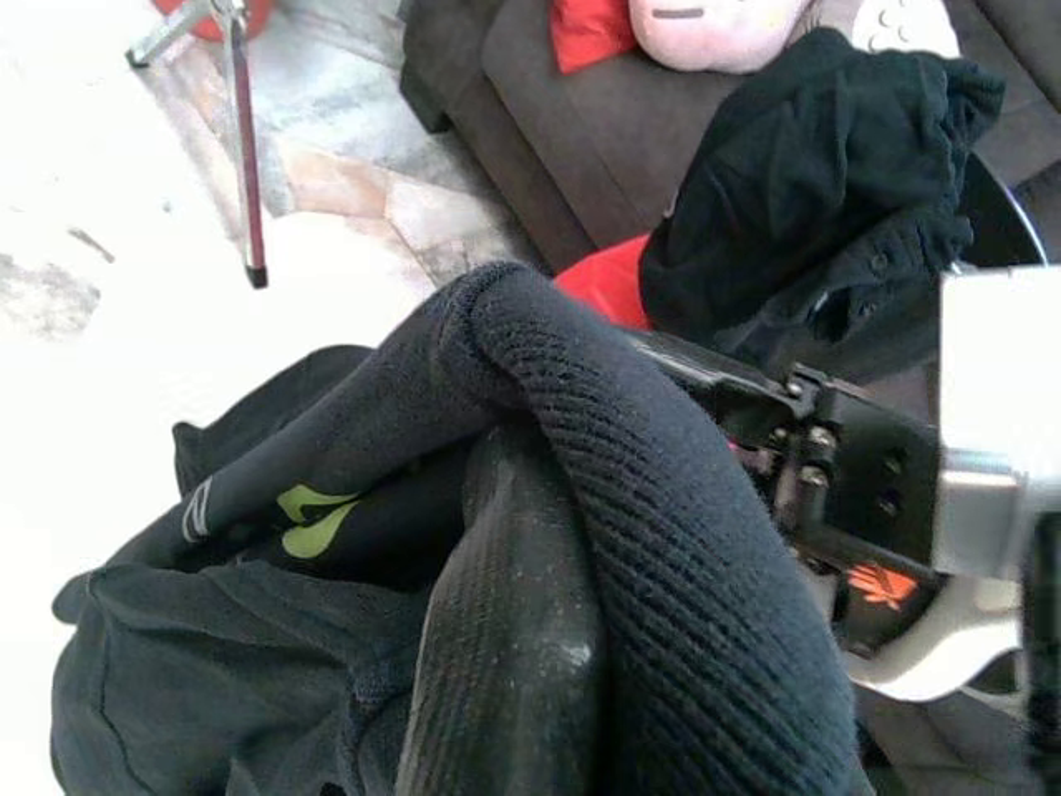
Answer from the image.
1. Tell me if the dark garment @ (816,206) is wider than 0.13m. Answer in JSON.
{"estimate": true}
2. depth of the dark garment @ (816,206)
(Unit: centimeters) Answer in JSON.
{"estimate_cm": 49.1}
